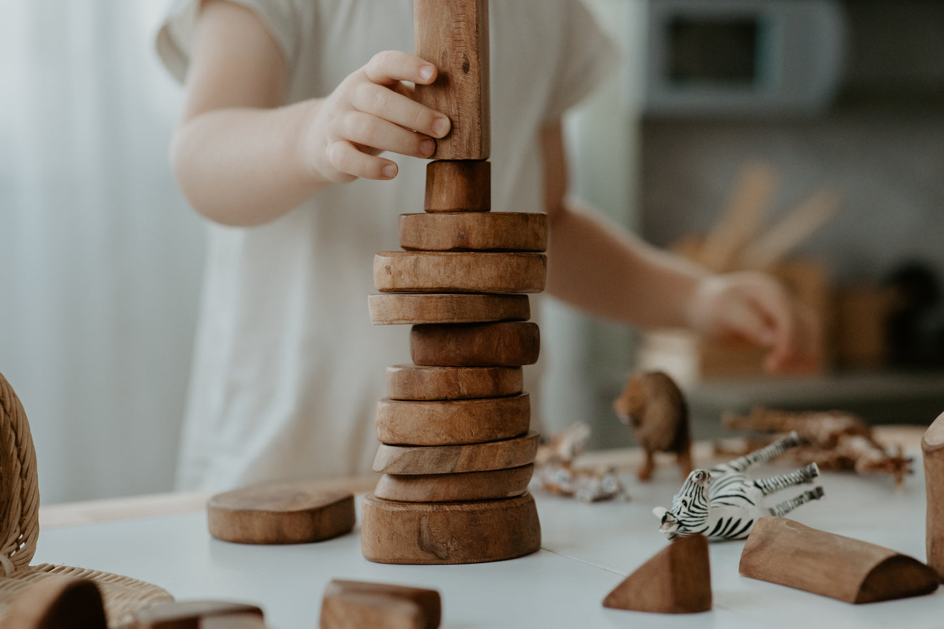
(1) distance from camera to the toy zebra figurine? A rough figure will do. Answer in a sentence.
Solution: The estimated depth of the toy zebra figurine from the camera is 29 inches.
(2) Please tell me the depth of the point at <411, 123> as seen from the camera. A rough figure will do. Answer in a sentence.
Solution: The point at <411, 123> lies at roughly 28 inches from the camera.
(3) What's the camera depth reading for the point at <507, 264>? A rough figure will do. Answer in a sentence.
Solution: Looking through the camera, the point at <507, 264> is about 28 inches away.
